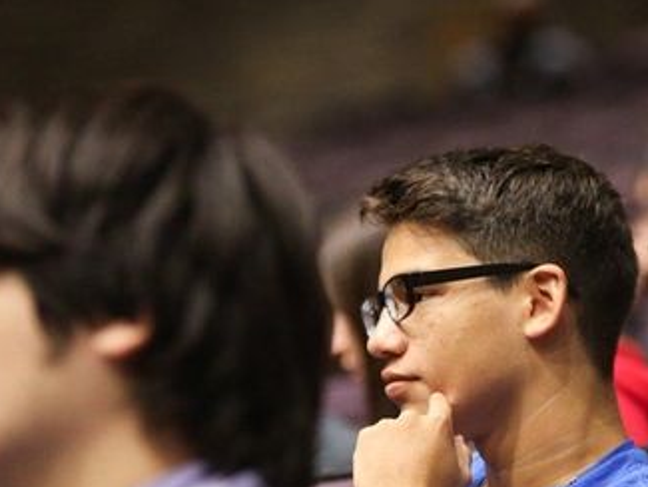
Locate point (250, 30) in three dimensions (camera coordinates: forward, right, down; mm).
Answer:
(25742, -459, -1324)

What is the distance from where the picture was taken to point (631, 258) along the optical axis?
5.48 meters

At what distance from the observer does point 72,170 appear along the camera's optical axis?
2840mm

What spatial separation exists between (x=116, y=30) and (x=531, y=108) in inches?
195

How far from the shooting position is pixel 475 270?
520 centimetres

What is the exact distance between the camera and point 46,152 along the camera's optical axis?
2.86m

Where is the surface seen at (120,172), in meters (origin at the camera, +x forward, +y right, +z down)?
(2.83, -0.14, -0.05)

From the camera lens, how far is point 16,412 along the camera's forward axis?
285 cm

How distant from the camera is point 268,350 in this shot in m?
2.89

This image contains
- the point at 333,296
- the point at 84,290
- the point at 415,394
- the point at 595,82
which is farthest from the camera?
the point at 595,82

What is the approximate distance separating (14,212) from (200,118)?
0.61 feet

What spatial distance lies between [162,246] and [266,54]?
23.0 m

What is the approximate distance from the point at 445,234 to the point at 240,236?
2.42 m

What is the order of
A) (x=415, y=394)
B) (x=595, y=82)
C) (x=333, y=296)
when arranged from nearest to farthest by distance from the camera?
(x=415, y=394) < (x=333, y=296) < (x=595, y=82)

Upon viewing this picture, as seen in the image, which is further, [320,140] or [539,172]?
[320,140]

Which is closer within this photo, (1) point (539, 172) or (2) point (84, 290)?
(2) point (84, 290)

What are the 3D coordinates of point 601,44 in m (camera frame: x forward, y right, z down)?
(27.98, 1.88, -1.35)

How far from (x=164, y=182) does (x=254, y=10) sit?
75.3 ft

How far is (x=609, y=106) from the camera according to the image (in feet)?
64.8

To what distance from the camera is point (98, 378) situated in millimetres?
2861

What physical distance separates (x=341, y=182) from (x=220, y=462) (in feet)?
51.1

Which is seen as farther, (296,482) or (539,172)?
(539,172)

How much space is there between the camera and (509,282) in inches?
206
